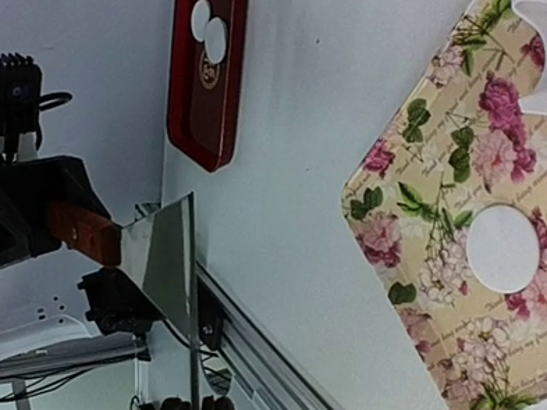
Which one is closer to the lens, the point at (148, 18) or the point at (379, 348), in this image? Answer: Between the point at (148, 18) and the point at (379, 348), the one that comes first in depth is the point at (379, 348).
The point at (379, 348) and the point at (82, 284): distance? Answer: From the point at (379, 348) to the point at (82, 284) it is 0.407 m.
Say the depth of the point at (288, 54). Answer: From the viewpoint of this photo, the point at (288, 54) is 0.449 m away.
How far away from the viewer does the point at (82, 284) sit? Answer: Along the camera's viewing axis, the point at (82, 284) is 0.604 m out.
Depth check: which is nearer the camera, the point at (102, 120) or the point at (361, 396)? Answer: Of the point at (102, 120) and the point at (361, 396), nearest the camera position is the point at (361, 396).
Please determine how far apart the point at (361, 396) and the point at (400, 75) are. Answer: Going straight from the point at (361, 396) to the point at (400, 75) covers 0.279 m.
Could you tell me how far apart the point at (148, 18) and the point at (288, 54) really are? Answer: A string stretched from the point at (148, 18) to the point at (288, 54) would measure 0.325 m.
Looking at this photo, what's the depth of the point at (400, 75)? Answer: Looking through the camera, the point at (400, 75) is about 0.338 m away.
